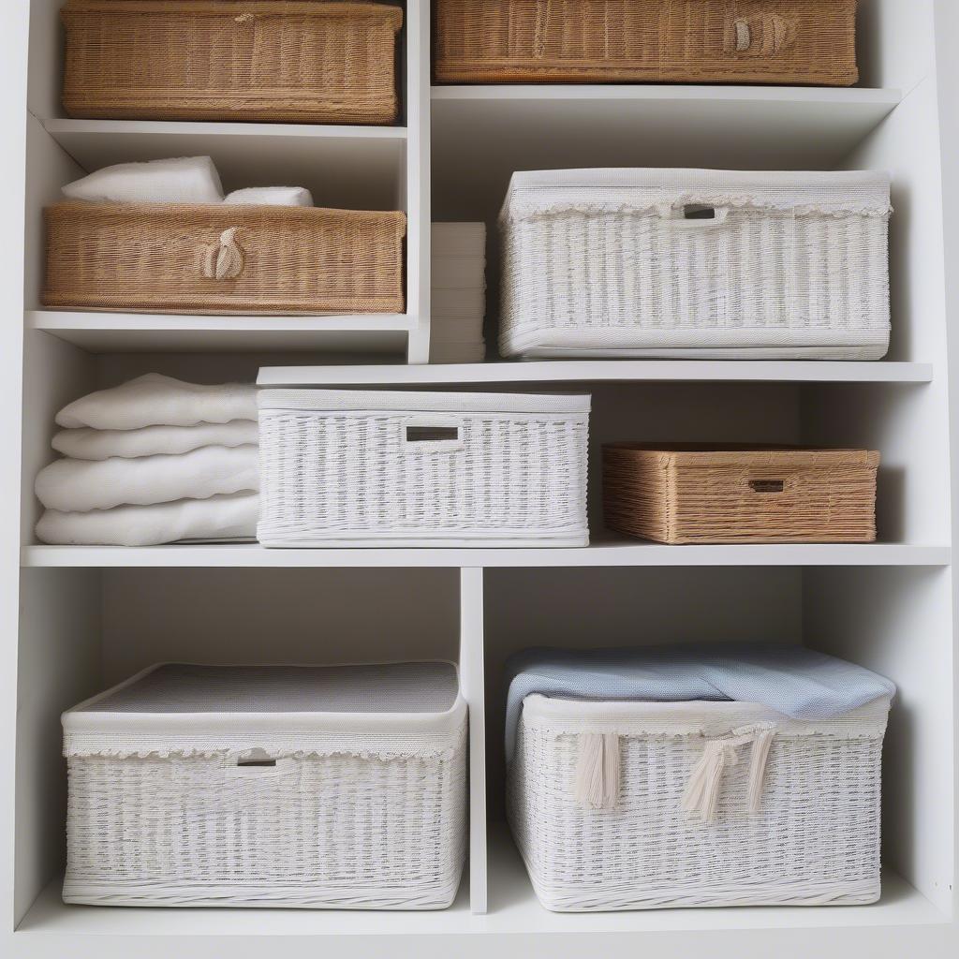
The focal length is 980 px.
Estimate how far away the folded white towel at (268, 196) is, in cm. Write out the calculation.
Edges: (224, 197), (313, 199)
Actual size ~ 10.9 cm
Apparent size = sqrt((313 - 224)**2 + (199 - 197)**2) = 89 px
Depth = focal length * actual size / apparent size = 980 * 10.9 / 89 = 120.0 cm
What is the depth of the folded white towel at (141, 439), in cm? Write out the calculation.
Edges: (51, 445), (258, 437)
Actual size ~ 26.1 cm
Apparent size = sqrt((258 - 51)**2 + (445 - 437)**2) = 207 px
Depth = focal length * actual size / apparent size = 980 * 26.1 / 207 = 123.6 cm
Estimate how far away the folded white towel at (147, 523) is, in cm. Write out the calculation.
Edges: (34, 526), (258, 518)
Actual size ~ 27.9 cm
Apparent size = sqrt((258 - 34)**2 + (526 - 518)**2) = 224 px
Depth = focal length * actual size / apparent size = 980 * 27.9 / 224 = 122.1 cm
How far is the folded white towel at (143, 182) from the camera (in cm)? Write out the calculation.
Edges: (62, 188), (222, 188)
Actual size ~ 19.7 cm
Apparent size = 222 - 62 = 160 px
Depth = focal length * actual size / apparent size = 980 * 19.7 / 160 = 120.7 cm
